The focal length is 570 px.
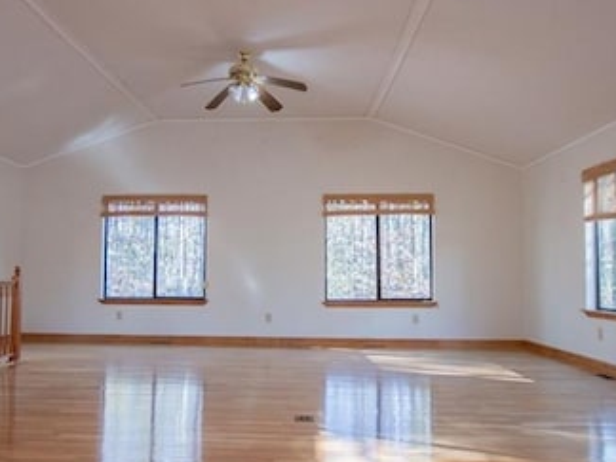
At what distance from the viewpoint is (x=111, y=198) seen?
7957 millimetres

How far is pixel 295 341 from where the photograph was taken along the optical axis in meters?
7.82

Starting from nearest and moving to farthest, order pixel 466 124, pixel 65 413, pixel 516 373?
pixel 65 413
pixel 516 373
pixel 466 124

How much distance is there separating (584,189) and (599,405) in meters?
2.76

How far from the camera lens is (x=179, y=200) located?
7971mm

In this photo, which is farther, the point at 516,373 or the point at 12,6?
the point at 516,373

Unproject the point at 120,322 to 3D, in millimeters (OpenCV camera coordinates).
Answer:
(-2672, 1300, 7812)

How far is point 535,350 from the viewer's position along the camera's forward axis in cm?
752

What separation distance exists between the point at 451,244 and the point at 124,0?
5.29m

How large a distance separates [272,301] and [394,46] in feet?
12.7

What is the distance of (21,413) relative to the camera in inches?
148

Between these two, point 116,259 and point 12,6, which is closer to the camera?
point 12,6

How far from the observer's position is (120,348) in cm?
724

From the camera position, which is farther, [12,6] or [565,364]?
[565,364]

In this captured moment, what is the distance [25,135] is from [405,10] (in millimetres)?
4980

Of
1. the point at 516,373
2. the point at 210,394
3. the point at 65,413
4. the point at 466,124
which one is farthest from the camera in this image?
the point at 466,124

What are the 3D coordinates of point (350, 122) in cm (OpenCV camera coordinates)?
(57, -151, 811)

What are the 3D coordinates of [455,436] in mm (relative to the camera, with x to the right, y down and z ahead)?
(888, 1261, 3529)

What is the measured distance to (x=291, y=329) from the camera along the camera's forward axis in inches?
309

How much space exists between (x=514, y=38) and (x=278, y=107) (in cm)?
217

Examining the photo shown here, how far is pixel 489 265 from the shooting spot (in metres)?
7.96

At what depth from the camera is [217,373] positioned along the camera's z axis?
18.3 ft

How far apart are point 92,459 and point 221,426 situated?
93 cm
